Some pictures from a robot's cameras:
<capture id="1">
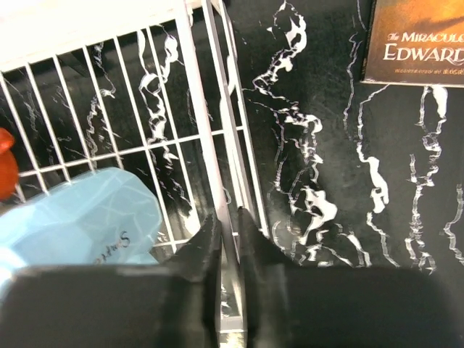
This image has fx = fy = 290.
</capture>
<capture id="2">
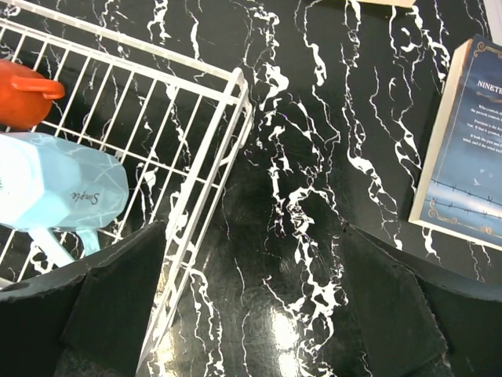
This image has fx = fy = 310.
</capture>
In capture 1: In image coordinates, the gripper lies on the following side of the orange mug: right.
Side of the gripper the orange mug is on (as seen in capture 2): left
